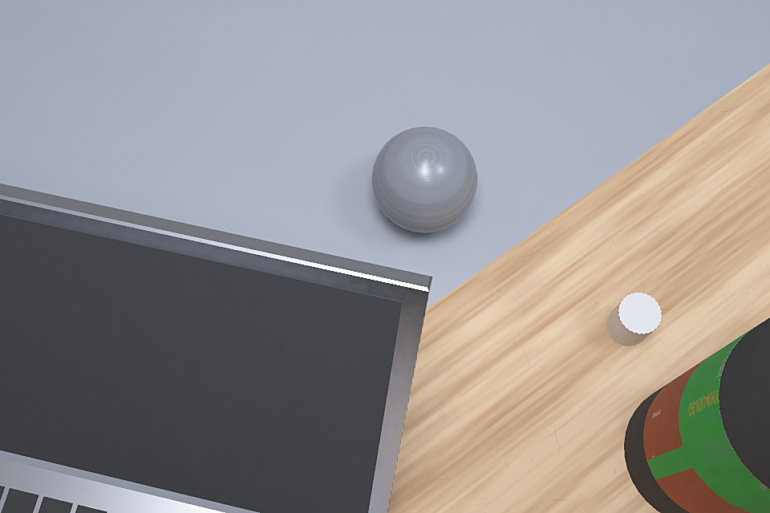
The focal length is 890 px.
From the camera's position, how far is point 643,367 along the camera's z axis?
1.651ft

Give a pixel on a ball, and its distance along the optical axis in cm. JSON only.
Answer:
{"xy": [424, 179], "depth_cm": 47.9}

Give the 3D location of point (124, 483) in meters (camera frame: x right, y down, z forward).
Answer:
(-0.136, 0.119, 0.469)

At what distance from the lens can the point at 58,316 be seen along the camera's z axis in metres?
0.379

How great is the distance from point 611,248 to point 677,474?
0.510 feet

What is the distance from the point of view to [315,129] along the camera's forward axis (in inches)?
21.80

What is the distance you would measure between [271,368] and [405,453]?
143mm

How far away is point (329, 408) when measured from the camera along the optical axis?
0.385m

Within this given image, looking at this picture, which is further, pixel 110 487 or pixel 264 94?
pixel 264 94

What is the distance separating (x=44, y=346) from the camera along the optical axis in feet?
1.302

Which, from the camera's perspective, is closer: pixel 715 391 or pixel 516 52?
pixel 715 391

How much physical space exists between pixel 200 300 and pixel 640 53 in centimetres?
35.2

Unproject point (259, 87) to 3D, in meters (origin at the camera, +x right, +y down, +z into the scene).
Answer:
(-0.079, -0.106, 0.564)

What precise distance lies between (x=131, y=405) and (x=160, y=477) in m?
0.060

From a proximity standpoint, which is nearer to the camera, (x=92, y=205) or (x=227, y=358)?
(x=92, y=205)

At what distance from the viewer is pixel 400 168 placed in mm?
483

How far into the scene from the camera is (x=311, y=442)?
0.405 metres

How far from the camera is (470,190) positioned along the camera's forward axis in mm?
494
